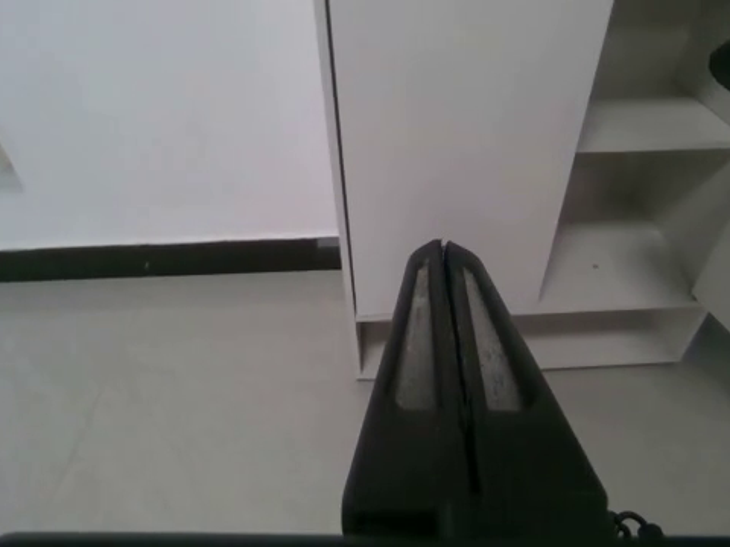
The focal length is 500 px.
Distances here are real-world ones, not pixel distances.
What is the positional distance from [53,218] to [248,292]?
0.283m

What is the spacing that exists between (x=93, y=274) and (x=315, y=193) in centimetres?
36.2

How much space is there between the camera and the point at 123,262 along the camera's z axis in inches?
29.69

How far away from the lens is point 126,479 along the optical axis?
1.820ft

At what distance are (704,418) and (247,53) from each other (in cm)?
70.4

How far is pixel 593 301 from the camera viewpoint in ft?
1.792

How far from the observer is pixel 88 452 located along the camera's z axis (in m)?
0.581

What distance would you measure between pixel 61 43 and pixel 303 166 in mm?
298

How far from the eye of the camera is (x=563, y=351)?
0.645 meters

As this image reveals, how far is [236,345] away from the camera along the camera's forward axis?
681 millimetres

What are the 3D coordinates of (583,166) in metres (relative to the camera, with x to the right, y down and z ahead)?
(0.301, -0.149, 0.665)

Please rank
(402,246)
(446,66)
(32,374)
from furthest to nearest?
(32,374) → (402,246) → (446,66)

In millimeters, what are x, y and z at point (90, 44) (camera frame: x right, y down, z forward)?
(-310, -259, 579)

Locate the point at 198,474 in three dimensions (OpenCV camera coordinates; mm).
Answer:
(-184, 223, 555)

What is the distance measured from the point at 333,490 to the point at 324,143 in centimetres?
41.9

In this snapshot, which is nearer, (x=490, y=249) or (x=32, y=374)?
(x=490, y=249)

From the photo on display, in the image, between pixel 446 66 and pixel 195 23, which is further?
pixel 195 23

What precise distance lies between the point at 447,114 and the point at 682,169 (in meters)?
0.346

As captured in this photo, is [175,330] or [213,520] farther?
[175,330]

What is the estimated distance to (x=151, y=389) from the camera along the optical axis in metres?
0.636

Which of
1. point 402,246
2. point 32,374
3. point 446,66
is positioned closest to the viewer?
point 446,66

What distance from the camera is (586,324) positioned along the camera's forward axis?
0.663m

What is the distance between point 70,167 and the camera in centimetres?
67.0
